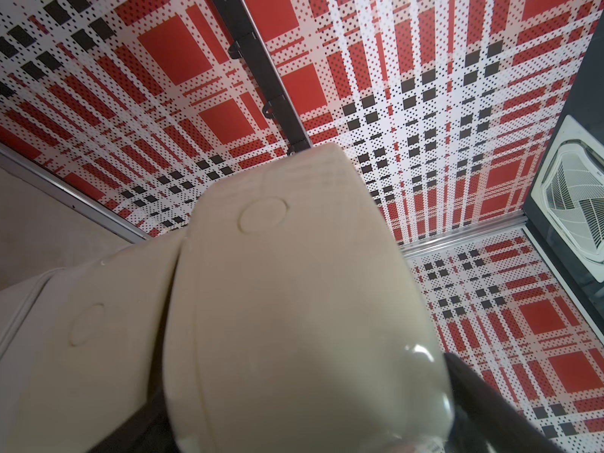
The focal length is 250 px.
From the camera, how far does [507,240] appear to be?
68.6cm

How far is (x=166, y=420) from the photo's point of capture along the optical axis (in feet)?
0.239

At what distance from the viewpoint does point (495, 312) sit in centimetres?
61.5

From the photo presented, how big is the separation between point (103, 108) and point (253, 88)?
0.822 ft

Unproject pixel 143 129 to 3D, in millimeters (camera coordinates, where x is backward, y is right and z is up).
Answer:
(-476, -277, 161)

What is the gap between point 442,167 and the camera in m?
0.543

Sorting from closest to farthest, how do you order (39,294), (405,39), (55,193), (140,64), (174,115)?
(39,294) < (405,39) < (140,64) < (174,115) < (55,193)

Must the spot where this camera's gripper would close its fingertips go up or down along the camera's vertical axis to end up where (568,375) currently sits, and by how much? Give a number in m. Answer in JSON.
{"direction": "down", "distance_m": 0.251}

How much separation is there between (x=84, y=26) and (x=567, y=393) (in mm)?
1025

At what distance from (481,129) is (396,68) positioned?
23.0cm

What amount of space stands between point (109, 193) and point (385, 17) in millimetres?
625

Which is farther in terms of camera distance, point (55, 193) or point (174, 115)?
point (55, 193)

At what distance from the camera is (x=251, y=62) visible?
34.6 cm

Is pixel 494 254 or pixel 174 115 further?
pixel 494 254

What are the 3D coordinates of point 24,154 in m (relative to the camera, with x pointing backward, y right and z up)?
(-0.510, -0.502, 0.124)

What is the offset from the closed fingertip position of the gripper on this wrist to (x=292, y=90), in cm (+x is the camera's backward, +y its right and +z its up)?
(-31.4, -2.2, 25.4)

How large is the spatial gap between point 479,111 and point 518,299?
467 mm

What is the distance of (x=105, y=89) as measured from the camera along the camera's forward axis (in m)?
0.423

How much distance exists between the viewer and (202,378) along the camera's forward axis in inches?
2.64

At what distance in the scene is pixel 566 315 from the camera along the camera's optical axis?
0.549 m

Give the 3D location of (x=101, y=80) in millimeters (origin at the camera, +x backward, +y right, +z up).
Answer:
(-412, -301, 207)

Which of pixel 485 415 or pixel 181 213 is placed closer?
pixel 485 415

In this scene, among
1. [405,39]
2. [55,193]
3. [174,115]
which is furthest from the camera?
[55,193]

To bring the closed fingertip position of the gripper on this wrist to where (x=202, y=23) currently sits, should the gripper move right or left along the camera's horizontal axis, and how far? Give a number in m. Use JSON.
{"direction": "left", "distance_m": 0.139}

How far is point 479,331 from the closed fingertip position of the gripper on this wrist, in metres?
0.709

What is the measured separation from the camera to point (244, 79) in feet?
1.325

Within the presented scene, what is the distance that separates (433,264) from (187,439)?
31.93 inches
